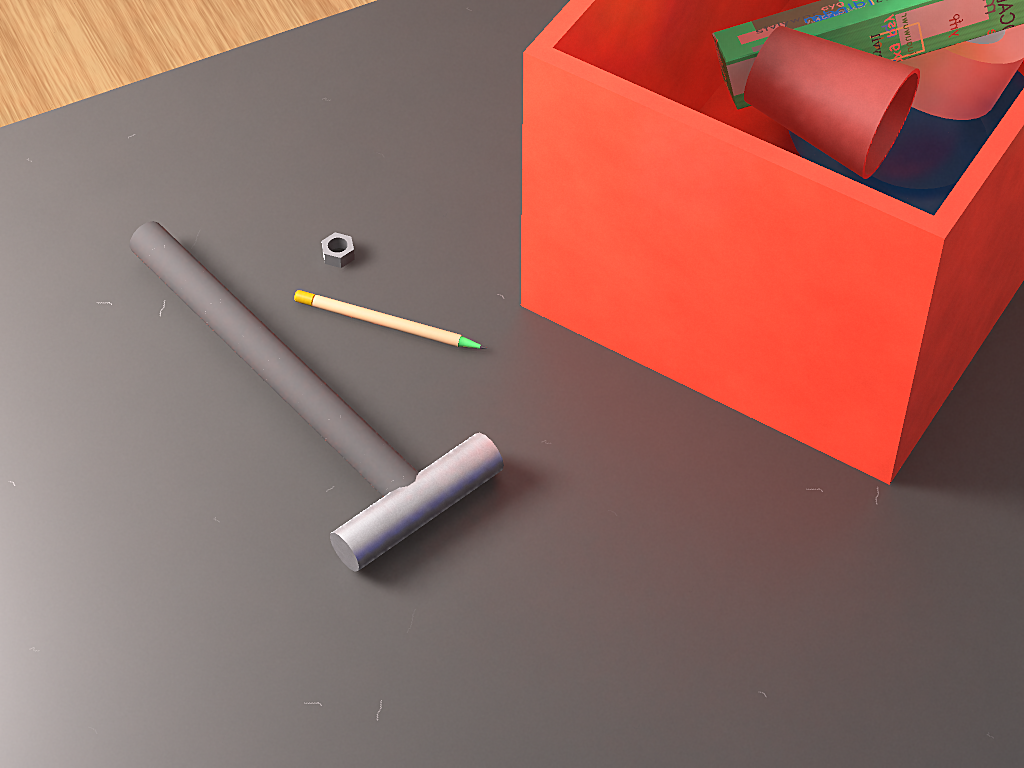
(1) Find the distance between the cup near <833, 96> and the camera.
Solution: 1.39m
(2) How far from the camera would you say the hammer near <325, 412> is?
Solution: 1.40m
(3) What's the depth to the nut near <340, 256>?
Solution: 1.50m
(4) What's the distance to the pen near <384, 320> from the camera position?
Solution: 1.47m
